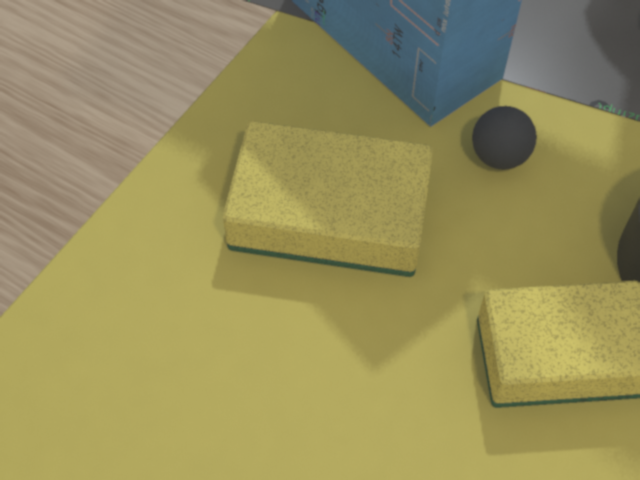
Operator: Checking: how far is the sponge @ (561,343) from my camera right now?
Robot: 51.8 cm
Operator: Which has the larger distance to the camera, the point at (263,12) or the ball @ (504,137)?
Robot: the point at (263,12)
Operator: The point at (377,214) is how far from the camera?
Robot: 56.0 cm
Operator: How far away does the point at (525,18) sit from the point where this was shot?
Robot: 68.9 cm
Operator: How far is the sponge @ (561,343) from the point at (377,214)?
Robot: 12.5 cm
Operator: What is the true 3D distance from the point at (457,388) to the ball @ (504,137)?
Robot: 15.6 cm
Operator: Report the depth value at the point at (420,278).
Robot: 57.9 cm
